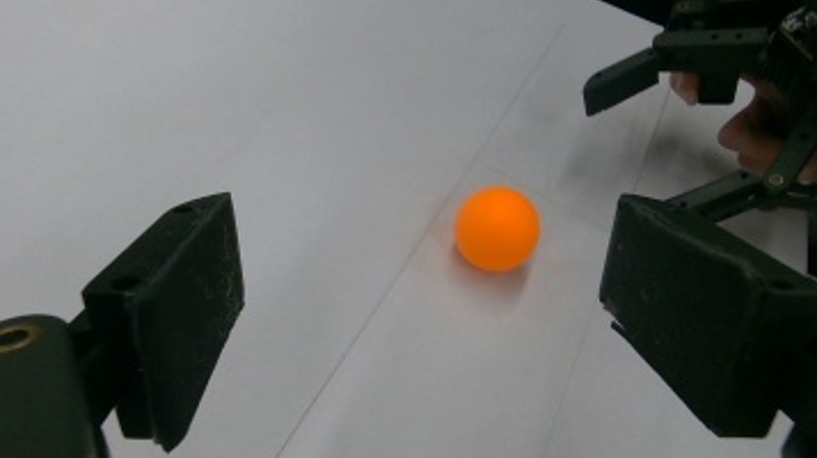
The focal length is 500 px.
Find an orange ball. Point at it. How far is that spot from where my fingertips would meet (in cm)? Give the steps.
Where the fingertips would meet: at (412, 246), depth ≈ 10.8 cm
Orange ball: at (497, 218), depth ≈ 22.1 cm
Forward = object depth - fingertip depth = 22.1 - 10.8 = 11.3 cm
Right of the fingertips ≈ 4.3 cm
Down from the fingertips ≈ -1.7 cm
Distance = √(forward² + right² + down²) = √(11.3² + 4.3² + (-1.7)²) = 12.2 cm
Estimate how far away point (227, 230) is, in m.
0.10
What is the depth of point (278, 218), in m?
0.24
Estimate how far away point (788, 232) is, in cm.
30.3
